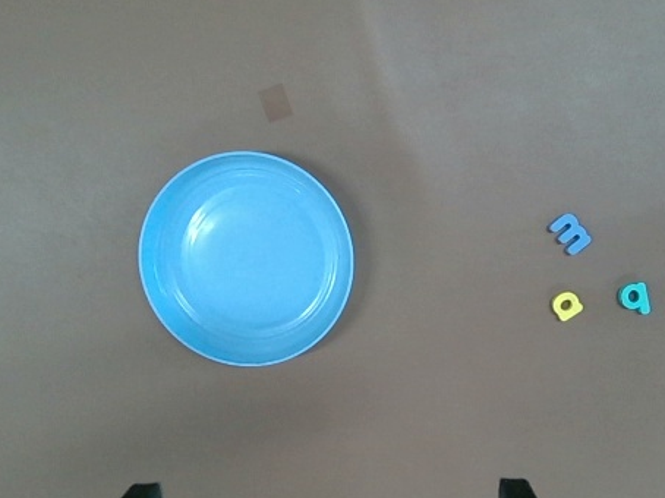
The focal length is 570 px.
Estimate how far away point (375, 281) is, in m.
0.54
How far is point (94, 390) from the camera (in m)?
0.57
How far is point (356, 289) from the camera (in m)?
0.54
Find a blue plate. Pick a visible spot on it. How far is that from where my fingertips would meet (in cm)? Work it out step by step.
Where the fingertips would meet: pixel (333, 491), depth: about 16.4 cm
Blue plate: pixel (245, 240), depth: about 53.5 cm
Forward = object depth - fingertip depth = 53.5 - 16.4 = 37.1 cm
Right of the fingertips: about -10.6 cm
Down from the fingertips: about -9.6 cm
Total distance = sqrt(forward^2 + right^2 + down^2) = sqrt(37.1^2 + (-10.6)^2 + (-9.6)^2) = 39.8 cm
